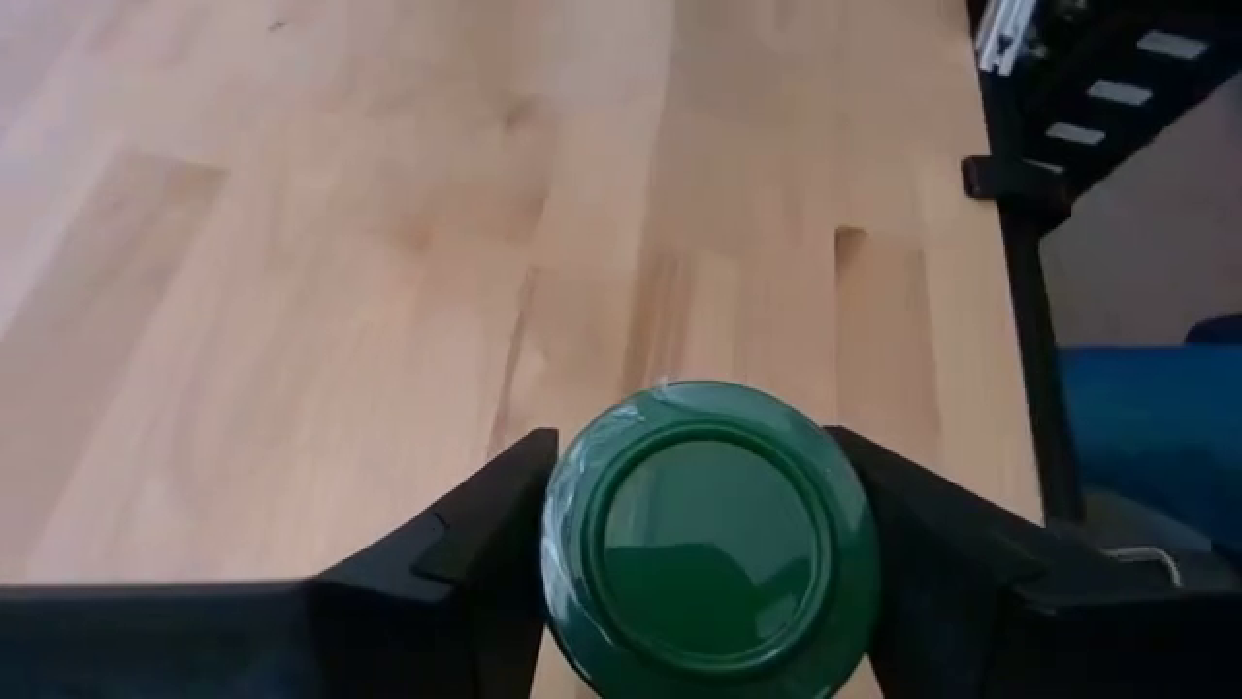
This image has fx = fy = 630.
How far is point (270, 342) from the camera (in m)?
0.248
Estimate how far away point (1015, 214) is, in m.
0.331
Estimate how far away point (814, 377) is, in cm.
27.3
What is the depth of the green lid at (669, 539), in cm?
8.1
